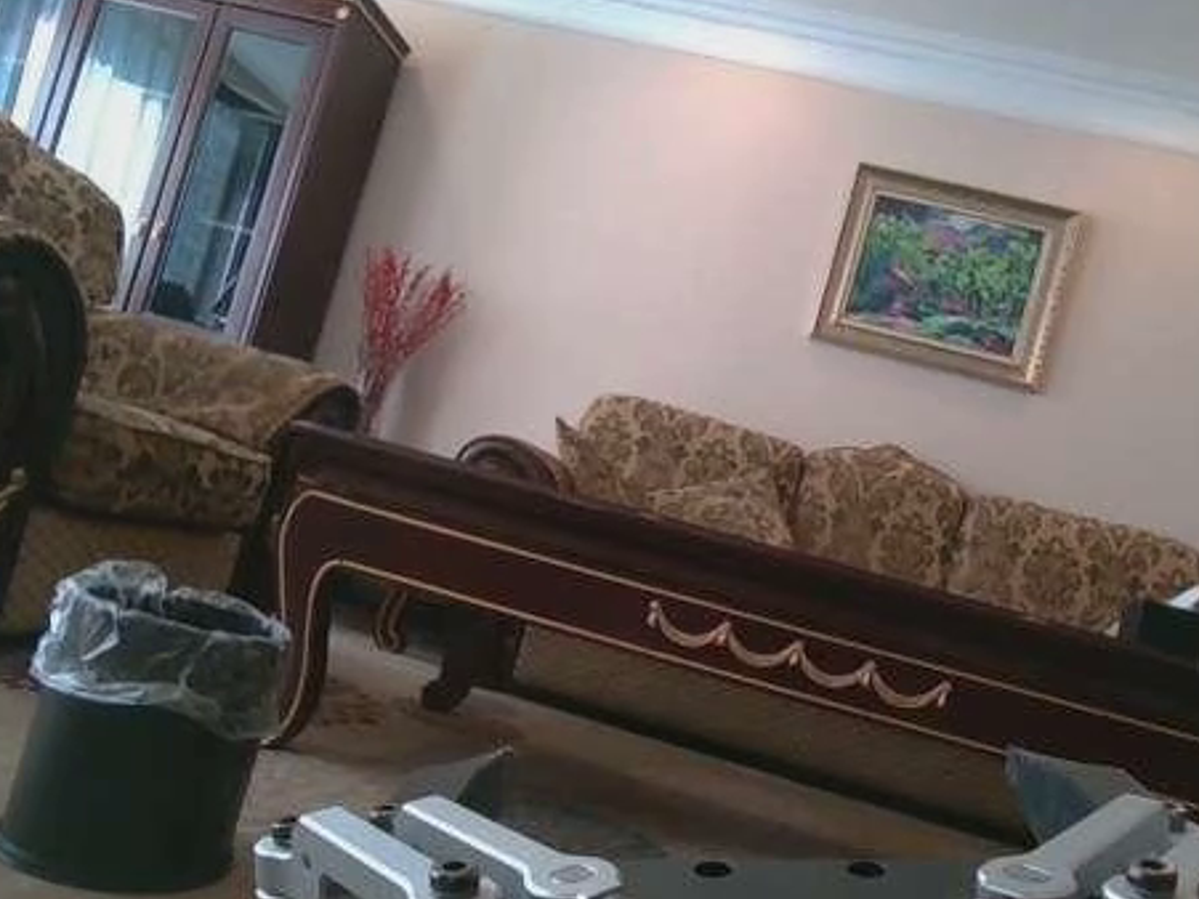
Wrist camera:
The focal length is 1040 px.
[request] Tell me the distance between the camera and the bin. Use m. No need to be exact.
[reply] approx. 1.0 meters
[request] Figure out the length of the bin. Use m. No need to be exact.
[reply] approx. 0.3 meters
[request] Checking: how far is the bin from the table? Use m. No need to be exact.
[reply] approx. 0.8 meters
